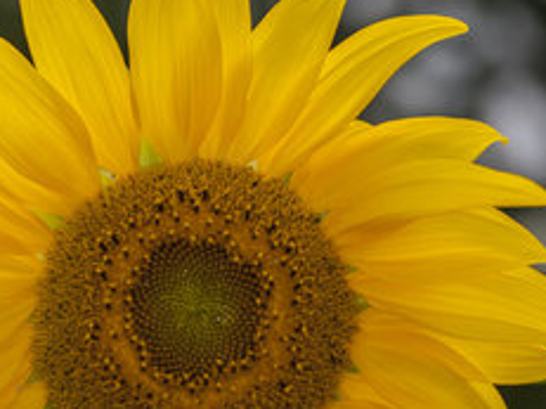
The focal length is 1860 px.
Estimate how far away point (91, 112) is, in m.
0.462
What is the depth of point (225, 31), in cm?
45.5
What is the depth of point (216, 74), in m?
0.457
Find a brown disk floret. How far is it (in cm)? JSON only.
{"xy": [192, 317], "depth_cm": 51.1}
